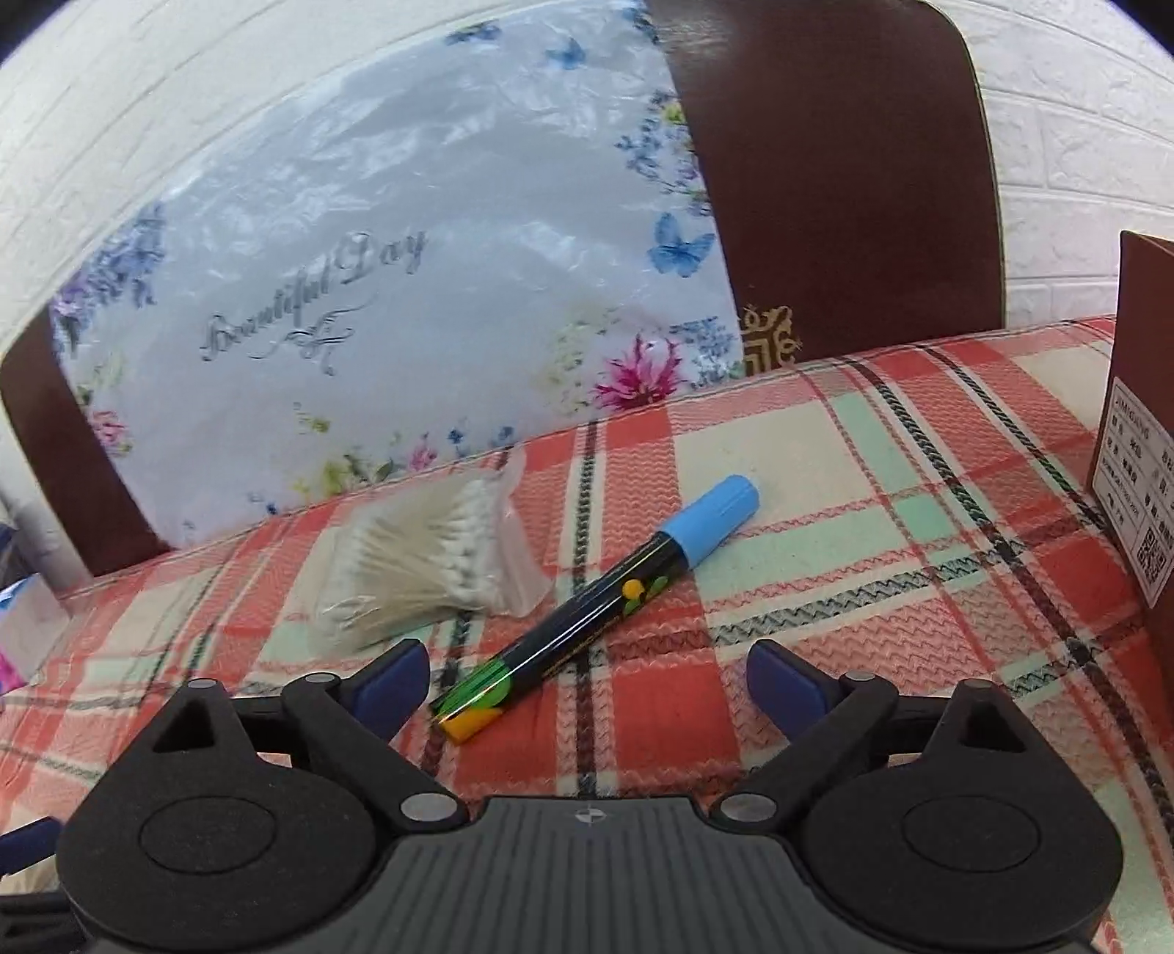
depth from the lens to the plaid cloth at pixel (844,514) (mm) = 175
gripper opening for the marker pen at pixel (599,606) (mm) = 13
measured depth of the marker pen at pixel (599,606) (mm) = 157
